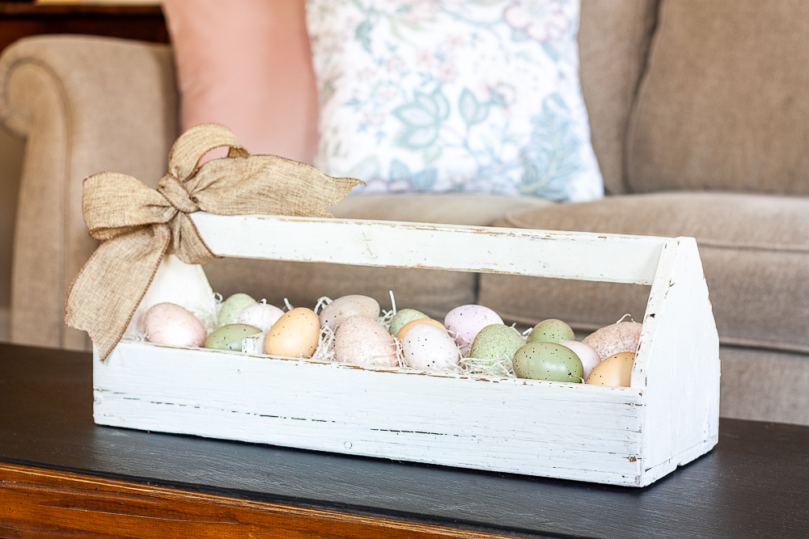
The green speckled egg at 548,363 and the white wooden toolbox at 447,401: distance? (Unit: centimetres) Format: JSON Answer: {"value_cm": 8}
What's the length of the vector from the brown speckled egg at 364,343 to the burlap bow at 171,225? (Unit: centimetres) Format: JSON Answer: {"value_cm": 20}
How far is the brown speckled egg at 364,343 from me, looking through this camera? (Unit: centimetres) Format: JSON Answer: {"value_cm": 96}
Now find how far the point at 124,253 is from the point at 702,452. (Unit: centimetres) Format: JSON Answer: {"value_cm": 50}
